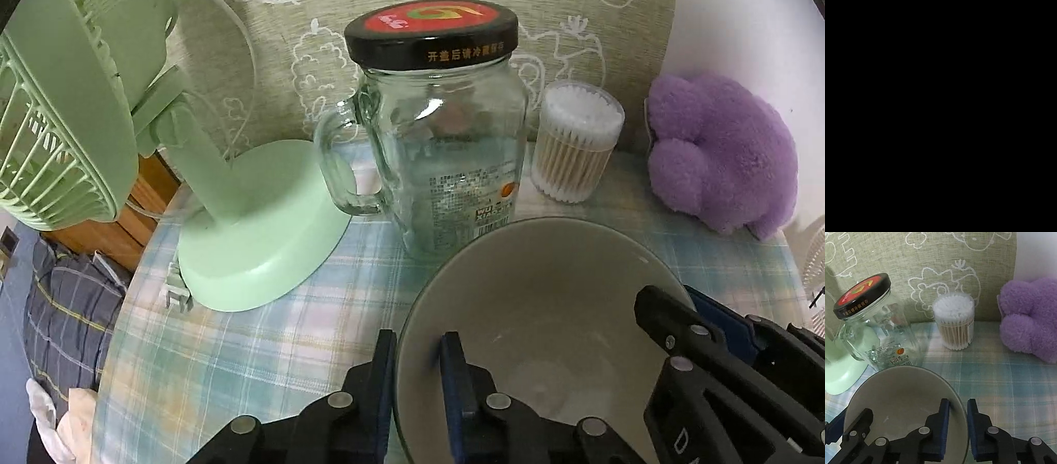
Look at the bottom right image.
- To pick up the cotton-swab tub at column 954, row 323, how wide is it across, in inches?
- Just about 2.0in.
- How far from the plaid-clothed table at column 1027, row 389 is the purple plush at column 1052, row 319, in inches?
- I get 4.2in.
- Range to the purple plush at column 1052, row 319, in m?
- 0.152m, roughly.
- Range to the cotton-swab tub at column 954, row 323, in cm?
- 17.1cm or so.
